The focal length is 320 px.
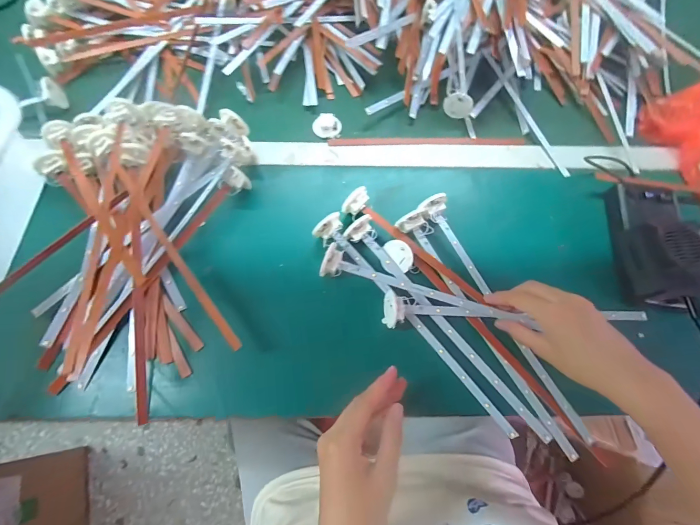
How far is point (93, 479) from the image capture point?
0.904m

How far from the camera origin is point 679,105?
0.438 meters

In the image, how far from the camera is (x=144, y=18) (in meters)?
0.490

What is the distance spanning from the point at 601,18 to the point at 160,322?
73.6 centimetres

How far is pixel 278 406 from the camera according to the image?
0.365 metres

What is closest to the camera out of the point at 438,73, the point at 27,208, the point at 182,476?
the point at 27,208

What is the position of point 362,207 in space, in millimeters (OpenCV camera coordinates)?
(15, -65, 384)

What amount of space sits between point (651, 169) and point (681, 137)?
52 millimetres

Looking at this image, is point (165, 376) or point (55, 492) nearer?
point (165, 376)

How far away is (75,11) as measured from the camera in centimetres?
49.6

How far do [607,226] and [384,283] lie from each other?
0.959 ft

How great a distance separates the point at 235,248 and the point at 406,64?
349 mm

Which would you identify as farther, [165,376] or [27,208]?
[27,208]

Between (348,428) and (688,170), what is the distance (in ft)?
1.796

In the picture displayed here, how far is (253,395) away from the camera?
1.153ft

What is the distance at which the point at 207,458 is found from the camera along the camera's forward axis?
36.96 inches

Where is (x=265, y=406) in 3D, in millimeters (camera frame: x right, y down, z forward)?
(-93, 158, 357)

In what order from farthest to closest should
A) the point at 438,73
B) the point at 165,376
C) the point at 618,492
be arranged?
the point at 618,492 > the point at 438,73 > the point at 165,376

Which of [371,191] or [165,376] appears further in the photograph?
[371,191]

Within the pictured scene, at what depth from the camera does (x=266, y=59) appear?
49.0cm

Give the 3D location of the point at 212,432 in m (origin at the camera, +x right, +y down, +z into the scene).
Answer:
(-0.410, 0.509, 0.969)

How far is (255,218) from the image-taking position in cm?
39.9

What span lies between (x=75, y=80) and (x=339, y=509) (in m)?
0.650
